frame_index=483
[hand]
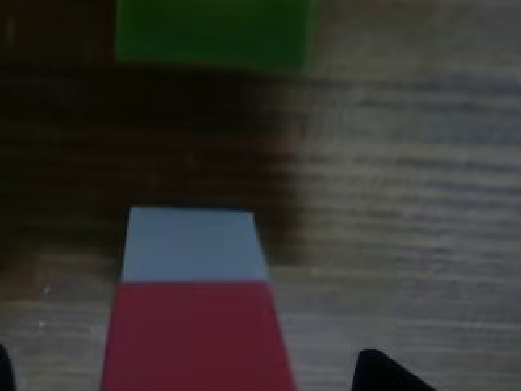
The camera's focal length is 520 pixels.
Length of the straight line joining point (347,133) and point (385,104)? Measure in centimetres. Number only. 0.9
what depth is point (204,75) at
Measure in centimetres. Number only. 9.7
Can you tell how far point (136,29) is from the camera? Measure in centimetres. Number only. 6.5
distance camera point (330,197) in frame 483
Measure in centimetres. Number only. 11.3
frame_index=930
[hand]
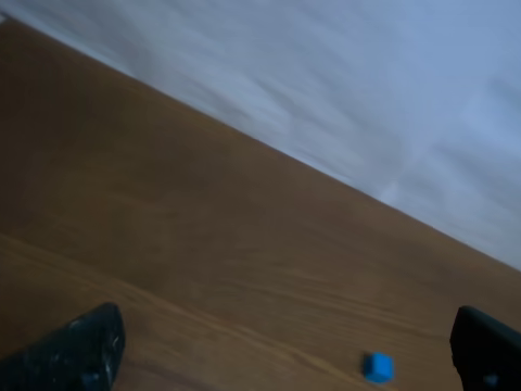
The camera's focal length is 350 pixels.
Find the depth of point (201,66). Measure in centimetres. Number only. 64.6
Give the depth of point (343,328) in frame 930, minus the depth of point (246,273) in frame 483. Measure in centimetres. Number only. 39.5
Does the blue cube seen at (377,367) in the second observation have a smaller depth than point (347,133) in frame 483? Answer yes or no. No
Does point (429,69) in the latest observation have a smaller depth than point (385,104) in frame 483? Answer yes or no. No
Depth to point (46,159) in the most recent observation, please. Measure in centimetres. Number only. 48.9
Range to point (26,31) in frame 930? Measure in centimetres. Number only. 65.5
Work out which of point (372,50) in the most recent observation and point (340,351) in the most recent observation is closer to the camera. point (340,351) in the most recent observation
